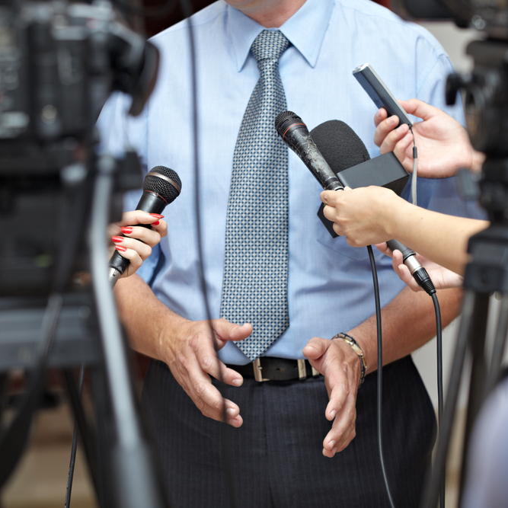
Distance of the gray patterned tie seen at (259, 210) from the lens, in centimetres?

131.4 cm

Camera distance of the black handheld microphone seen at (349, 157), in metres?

1.216 m

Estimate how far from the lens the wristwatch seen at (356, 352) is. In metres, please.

1.285 m

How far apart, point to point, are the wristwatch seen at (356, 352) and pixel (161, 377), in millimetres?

304 mm

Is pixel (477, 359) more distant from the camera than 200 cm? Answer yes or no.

no

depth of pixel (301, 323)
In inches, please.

52.1 in

